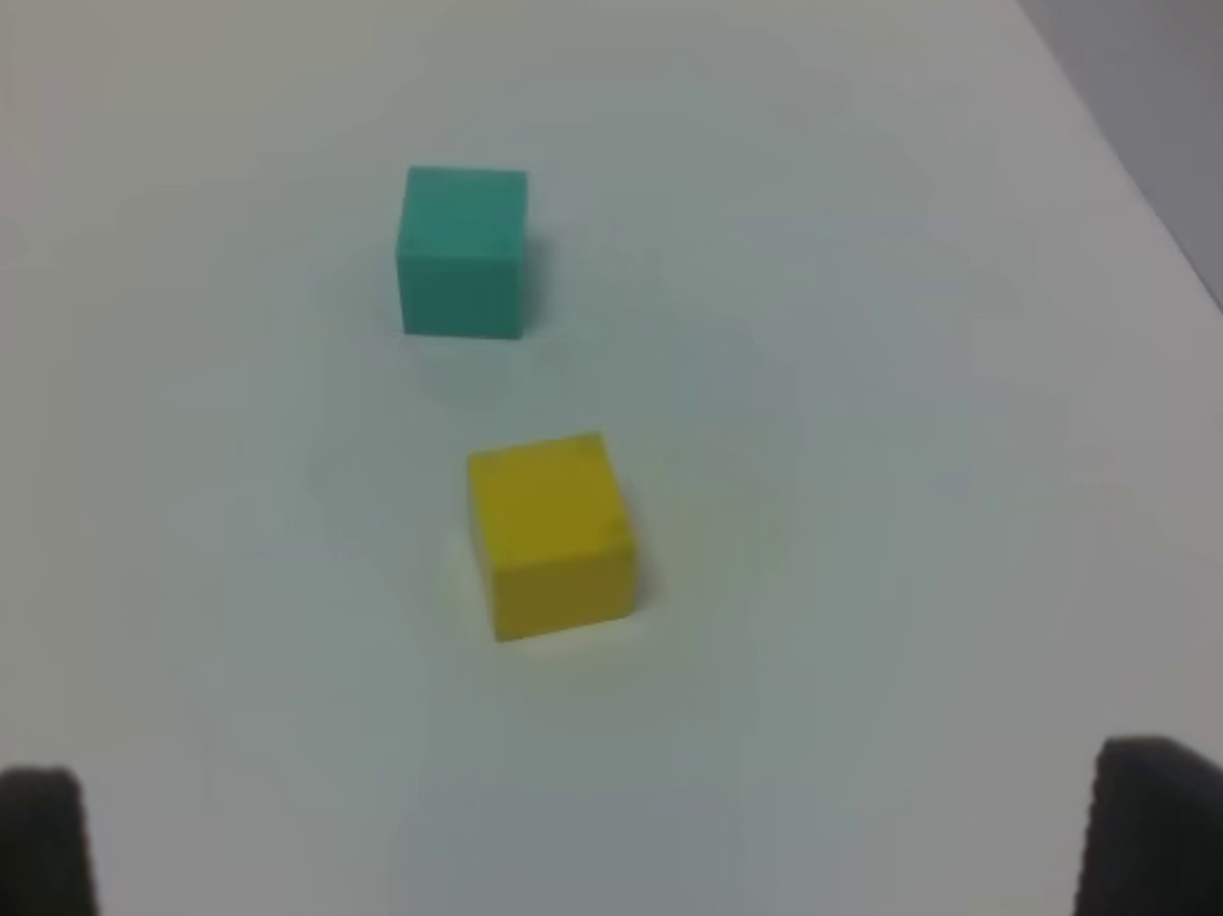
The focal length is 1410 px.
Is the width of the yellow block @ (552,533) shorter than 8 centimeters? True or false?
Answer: true
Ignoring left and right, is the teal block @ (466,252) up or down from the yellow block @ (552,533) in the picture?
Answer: up
